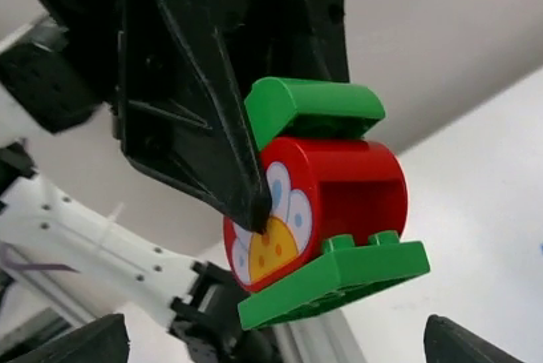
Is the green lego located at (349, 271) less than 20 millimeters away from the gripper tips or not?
no
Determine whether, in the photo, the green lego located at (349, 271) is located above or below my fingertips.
above
